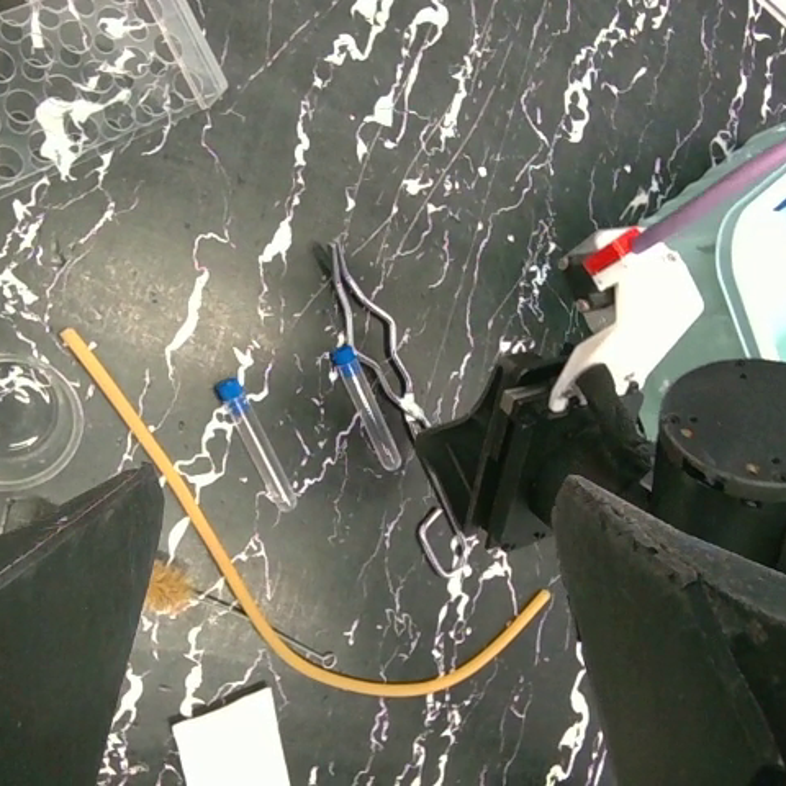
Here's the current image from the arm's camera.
left/right shift for the tan bristle brush located at <171, 593>: Left: 4 inches
the tan bristle brush located at <171, 593> forward distance from tips along the gripper's pointing direction: 3 inches
